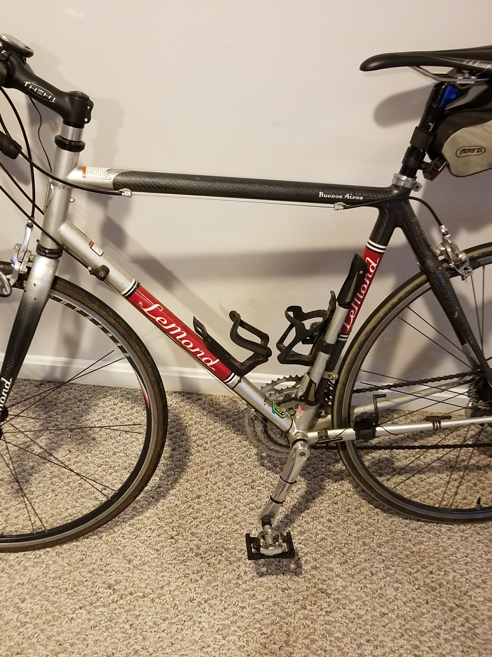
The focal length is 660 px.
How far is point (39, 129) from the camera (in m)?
1.019
